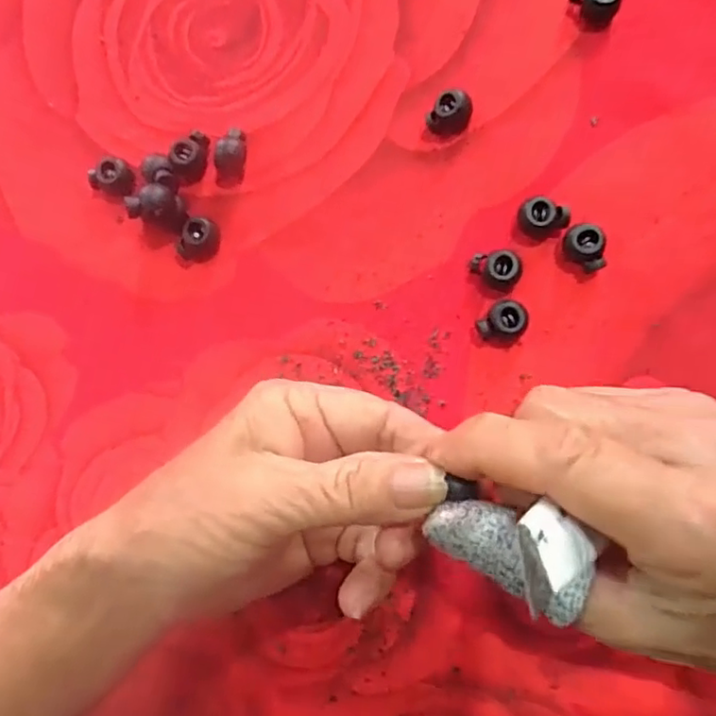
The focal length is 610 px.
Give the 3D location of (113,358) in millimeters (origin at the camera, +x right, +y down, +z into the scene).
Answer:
(-105, 0, 261)

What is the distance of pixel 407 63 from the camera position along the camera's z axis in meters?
0.260

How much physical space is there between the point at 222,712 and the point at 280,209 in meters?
0.206

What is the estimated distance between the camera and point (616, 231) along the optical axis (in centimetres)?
24.1

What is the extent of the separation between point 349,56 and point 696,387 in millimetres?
198

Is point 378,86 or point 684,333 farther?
point 378,86

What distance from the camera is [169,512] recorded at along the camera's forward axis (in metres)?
0.186

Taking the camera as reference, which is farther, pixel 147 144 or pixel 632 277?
pixel 147 144

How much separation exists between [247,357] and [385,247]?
0.244ft

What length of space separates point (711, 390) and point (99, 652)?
0.789 ft

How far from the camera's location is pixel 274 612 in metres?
0.240

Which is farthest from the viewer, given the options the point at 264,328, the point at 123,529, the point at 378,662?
the point at 264,328

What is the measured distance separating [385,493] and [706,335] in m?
0.146

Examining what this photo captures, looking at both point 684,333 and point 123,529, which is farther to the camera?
point 684,333

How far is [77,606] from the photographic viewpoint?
0.651 ft

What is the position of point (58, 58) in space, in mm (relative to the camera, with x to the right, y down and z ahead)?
(-137, -137, 276)

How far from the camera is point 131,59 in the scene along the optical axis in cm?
27.3

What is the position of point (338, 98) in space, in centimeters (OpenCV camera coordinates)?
(-0.8, -11.3, 26.3)

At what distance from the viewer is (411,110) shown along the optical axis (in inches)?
10.12

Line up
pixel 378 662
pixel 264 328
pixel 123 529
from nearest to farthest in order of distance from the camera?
pixel 123 529, pixel 378 662, pixel 264 328

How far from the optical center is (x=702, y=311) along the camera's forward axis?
0.234 meters

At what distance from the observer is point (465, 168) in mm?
251

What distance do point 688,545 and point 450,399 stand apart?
11.4 centimetres
